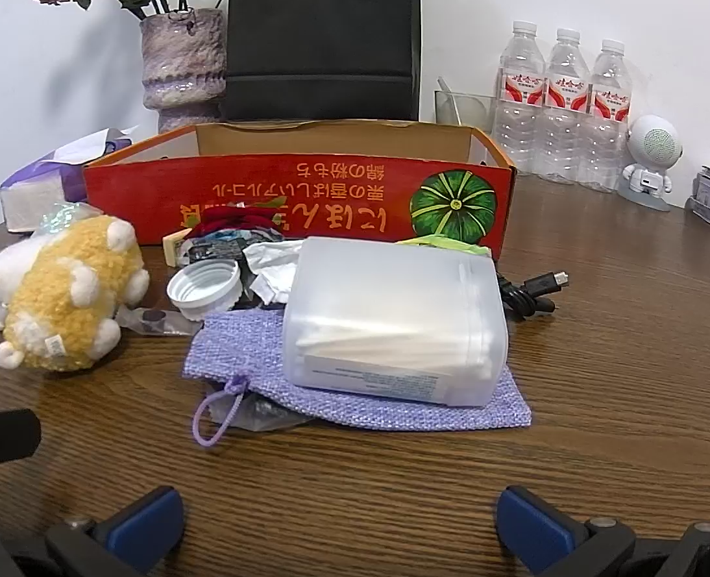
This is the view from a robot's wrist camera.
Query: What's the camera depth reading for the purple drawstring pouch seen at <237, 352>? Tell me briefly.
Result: Looks like 7.9 inches.
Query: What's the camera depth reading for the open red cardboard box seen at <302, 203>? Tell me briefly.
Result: Looks like 13.2 inches.
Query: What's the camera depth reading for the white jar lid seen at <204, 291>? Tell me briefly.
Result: Looks like 9.6 inches.
